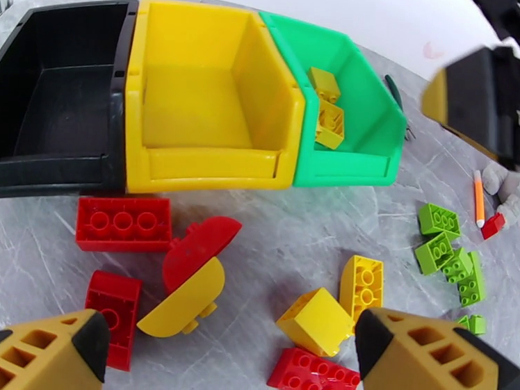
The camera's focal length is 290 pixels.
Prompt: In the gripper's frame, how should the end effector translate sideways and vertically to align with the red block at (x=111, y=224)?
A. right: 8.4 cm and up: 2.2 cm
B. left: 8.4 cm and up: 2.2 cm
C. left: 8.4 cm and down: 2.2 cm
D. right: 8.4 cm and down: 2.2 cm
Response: C. left: 8.4 cm and down: 2.2 cm

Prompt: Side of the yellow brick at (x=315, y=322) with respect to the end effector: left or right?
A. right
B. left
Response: A. right

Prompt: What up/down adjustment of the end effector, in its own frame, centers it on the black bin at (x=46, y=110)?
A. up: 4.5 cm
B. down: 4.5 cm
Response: A. up: 4.5 cm

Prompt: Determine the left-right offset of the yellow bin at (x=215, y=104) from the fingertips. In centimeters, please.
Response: left: 1.9 cm

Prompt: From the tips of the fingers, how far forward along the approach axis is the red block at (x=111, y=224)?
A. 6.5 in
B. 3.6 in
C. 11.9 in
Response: B. 3.6 in

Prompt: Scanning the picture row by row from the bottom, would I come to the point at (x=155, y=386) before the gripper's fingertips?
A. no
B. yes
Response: B. yes

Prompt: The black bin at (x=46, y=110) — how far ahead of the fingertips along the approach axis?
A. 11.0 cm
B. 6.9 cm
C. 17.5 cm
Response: C. 17.5 cm

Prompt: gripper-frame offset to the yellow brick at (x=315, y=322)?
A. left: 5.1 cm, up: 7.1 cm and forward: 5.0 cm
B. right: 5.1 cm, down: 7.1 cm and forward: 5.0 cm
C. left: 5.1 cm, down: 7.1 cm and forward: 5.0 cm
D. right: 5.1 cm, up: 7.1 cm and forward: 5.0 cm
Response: B. right: 5.1 cm, down: 7.1 cm and forward: 5.0 cm

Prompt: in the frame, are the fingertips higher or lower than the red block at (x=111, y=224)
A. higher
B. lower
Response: B. lower

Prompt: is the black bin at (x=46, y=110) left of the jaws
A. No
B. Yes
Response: B. Yes

